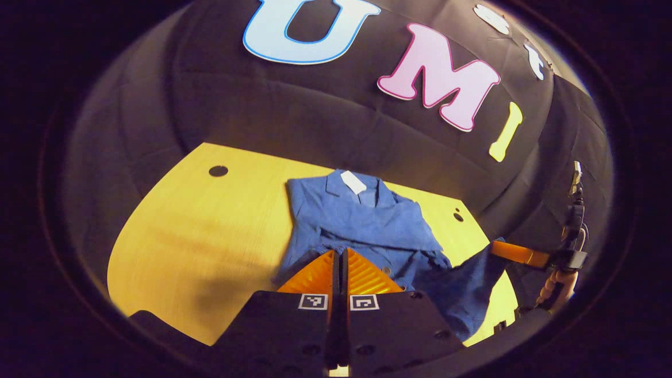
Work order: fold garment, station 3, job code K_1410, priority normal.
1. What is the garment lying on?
It is lying on a yellow wooden surface.
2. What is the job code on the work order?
K_1410
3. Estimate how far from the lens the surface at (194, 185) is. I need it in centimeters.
approx. 38.0 cm
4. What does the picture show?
A gripper's view of a blue collared garment lying on a yellow wooden surface, with colourful letters on a dark backdrop behind it.
